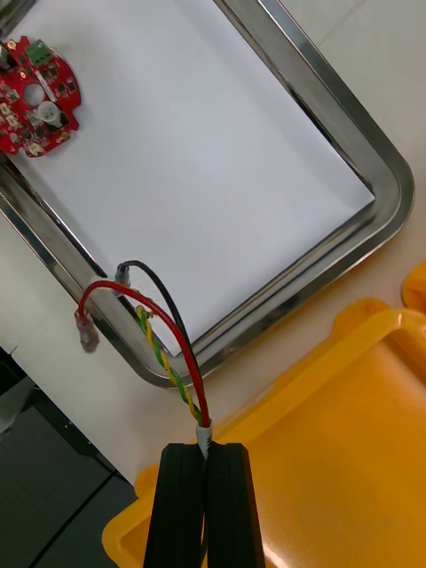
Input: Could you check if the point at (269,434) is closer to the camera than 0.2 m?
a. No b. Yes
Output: a
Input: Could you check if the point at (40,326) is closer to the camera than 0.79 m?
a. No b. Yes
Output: b
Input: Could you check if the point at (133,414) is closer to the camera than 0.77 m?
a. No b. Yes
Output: b
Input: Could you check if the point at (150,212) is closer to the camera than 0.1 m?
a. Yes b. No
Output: b
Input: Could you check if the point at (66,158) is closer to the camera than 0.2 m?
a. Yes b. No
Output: b
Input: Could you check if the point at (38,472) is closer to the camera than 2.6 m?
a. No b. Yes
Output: b
